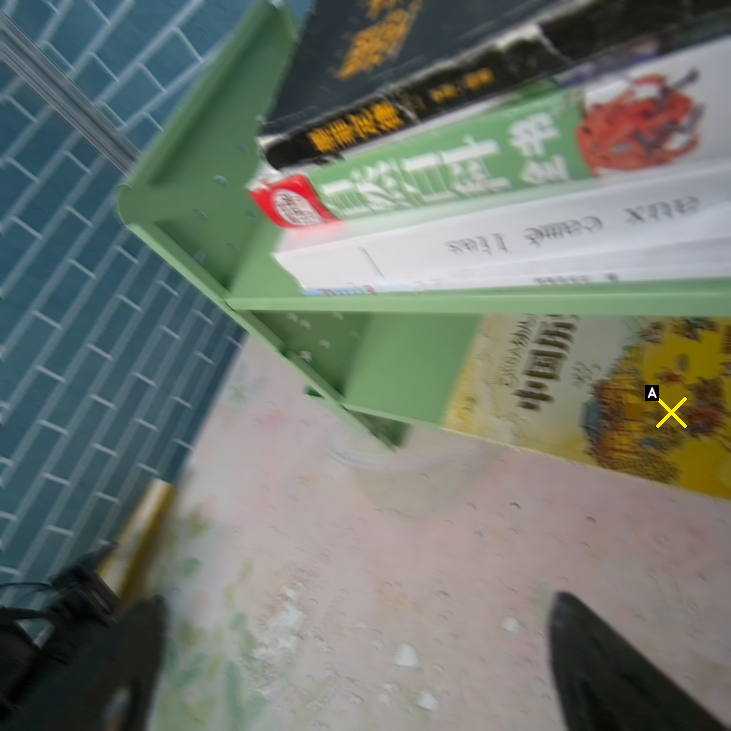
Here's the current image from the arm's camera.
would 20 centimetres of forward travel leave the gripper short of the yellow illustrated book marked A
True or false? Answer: false
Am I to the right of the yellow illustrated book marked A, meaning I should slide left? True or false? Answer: false
